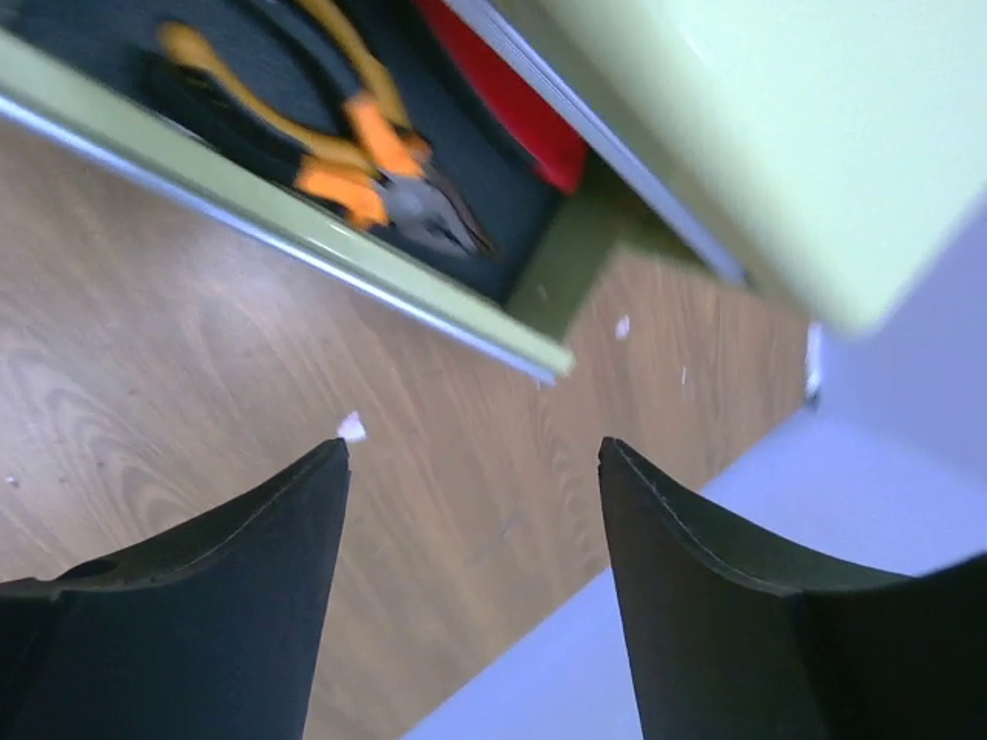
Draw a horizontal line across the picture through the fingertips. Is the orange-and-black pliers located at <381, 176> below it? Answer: no
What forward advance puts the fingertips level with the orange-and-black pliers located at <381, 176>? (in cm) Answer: 13.8 centimeters
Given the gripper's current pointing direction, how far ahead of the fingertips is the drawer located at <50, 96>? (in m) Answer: 0.069 meters
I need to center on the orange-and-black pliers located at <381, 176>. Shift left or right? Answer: left
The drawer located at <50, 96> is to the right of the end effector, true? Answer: no
